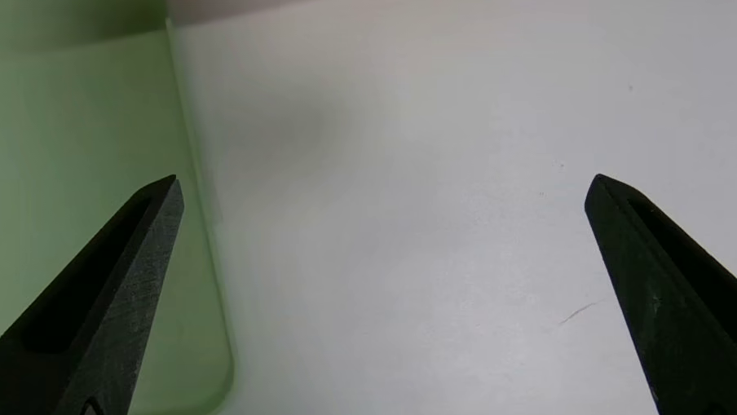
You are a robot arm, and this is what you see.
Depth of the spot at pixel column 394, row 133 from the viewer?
about 30.7cm
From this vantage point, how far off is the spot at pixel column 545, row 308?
about 31.3cm
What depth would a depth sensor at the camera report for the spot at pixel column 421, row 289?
about 31.0cm
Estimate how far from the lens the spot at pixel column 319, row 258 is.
about 30.8cm
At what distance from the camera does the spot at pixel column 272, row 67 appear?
about 30.4cm
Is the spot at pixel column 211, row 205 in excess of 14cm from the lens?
yes
